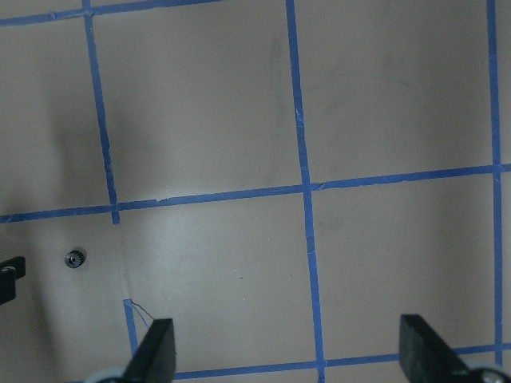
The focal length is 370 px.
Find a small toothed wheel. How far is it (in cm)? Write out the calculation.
Pixel: (75, 258)
Edge pixels: (67, 266), (81, 252)
Apparent size = √((81 - 67)² + (266 - 252)²) = 20 px
Actual size ≈ 2.5 cm
Depth = focal length · actual size / apparent size = 370 · 2.5 / 20 = 46.2 cm
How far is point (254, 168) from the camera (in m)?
0.465
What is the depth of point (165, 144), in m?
0.463
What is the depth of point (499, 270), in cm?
47.8
